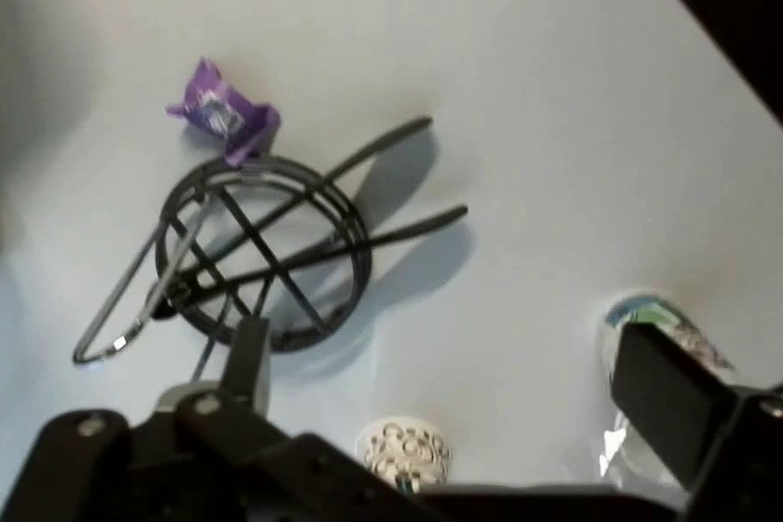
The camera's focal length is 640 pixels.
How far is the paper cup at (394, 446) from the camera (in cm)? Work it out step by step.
True size ≈ 8.1 cm
Edge pixels: (362, 430), (446, 472)
Size in pixels = √((446 − 362)² + (472 − 430)²) = 94 px
Depth = focal length × true size / size in pixels = 640 × 8.1 / 94 = 55.1 cm
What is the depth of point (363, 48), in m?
0.424
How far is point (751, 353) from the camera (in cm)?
49.9
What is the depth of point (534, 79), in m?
0.421
